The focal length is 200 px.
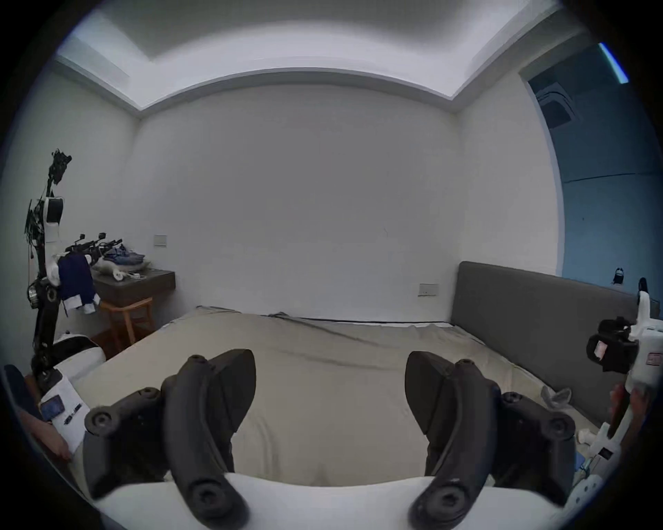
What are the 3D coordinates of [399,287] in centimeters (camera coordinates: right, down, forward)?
(48.8, 15.6, 137.3)

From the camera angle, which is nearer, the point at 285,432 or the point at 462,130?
the point at 285,432

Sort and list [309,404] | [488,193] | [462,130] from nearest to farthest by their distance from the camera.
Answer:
[309,404], [488,193], [462,130]

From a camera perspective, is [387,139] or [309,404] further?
[387,139]

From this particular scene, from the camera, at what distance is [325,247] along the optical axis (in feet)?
4.323

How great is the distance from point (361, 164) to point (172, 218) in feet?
5.065

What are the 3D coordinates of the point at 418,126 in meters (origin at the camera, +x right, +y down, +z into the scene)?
(0.695, -1.123, 1.221)

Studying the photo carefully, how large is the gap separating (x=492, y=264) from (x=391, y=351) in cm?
90.9

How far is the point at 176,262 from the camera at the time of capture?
4.176 feet

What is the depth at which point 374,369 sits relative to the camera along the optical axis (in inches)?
31.25

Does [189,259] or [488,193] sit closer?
[488,193]

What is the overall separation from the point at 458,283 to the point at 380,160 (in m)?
1.106

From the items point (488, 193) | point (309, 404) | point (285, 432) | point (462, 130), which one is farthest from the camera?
point (462, 130)

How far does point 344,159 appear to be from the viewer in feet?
4.078

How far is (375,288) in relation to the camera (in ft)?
4.489

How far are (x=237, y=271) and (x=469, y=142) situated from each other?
211.8 cm

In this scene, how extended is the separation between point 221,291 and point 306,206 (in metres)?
0.885

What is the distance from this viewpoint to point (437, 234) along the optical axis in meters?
1.335

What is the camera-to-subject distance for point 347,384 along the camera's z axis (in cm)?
68.5

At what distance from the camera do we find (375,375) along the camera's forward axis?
74.4 centimetres

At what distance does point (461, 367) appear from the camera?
2.74 inches

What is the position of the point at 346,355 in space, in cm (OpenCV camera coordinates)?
(7.0, 44.4, 90.1)

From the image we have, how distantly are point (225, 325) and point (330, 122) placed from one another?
157.5cm
